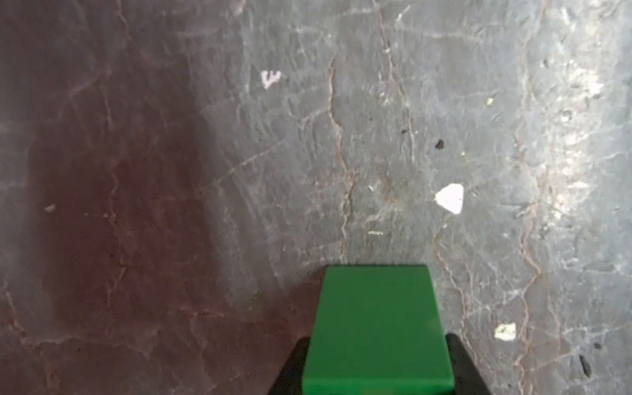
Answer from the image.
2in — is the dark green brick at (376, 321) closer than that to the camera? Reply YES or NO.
NO
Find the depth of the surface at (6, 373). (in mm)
156mm
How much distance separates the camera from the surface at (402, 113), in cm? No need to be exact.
9cm
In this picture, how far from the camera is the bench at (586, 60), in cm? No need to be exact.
8cm
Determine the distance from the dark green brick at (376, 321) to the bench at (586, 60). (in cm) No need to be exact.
8cm
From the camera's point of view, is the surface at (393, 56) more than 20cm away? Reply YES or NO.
NO
